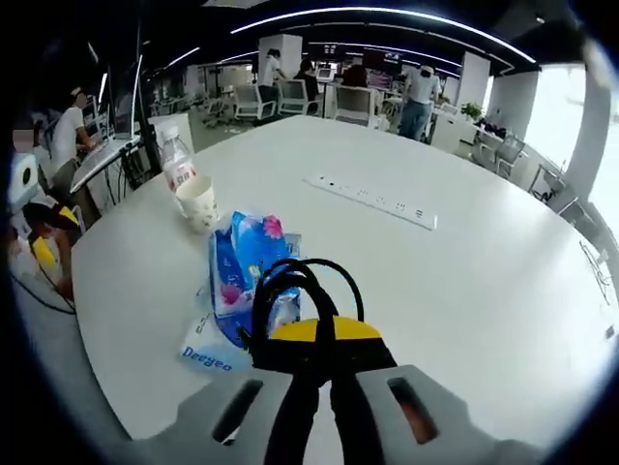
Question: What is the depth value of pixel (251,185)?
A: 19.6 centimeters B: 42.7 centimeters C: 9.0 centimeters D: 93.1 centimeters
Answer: B

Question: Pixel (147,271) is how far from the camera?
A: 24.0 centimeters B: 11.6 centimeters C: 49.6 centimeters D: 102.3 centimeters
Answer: A

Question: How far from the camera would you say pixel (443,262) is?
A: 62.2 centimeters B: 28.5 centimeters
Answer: B

